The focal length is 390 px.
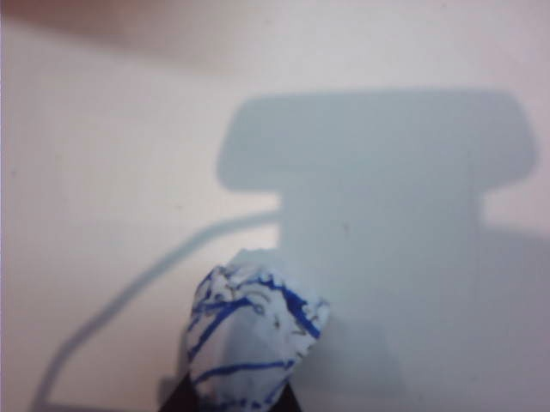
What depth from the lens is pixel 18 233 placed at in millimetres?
122

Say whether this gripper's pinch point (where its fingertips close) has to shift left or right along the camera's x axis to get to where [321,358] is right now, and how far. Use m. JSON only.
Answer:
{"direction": "right", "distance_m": 0.020}

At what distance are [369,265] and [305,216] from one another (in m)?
0.022

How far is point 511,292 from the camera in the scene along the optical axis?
101mm

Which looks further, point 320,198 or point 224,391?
point 320,198

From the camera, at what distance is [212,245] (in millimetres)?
113

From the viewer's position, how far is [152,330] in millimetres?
115

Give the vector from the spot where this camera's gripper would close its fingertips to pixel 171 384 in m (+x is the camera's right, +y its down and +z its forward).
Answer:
(-0.023, 0.015, 0.018)

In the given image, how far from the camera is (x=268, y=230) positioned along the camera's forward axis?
110 millimetres

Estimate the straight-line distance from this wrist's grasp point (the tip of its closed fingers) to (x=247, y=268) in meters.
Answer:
0.023

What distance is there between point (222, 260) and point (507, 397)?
0.083 m

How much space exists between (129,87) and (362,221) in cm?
7.9

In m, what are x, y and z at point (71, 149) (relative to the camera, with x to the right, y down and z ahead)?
(-0.063, -0.017, 0.120)

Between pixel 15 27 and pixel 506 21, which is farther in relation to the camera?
pixel 15 27

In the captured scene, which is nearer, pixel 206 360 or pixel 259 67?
pixel 206 360

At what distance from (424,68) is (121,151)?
89 mm

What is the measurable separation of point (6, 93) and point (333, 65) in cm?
10.2

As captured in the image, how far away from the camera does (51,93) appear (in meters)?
0.121

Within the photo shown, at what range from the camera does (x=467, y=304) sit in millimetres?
102

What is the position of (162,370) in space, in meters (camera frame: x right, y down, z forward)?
(-0.034, 0.048, 0.115)

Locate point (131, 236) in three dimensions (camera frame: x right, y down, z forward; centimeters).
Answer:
(-4.4, 0.9, 11.7)

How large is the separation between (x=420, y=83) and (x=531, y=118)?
0.095 feet

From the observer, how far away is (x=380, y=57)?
106 mm

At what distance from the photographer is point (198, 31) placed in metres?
0.114
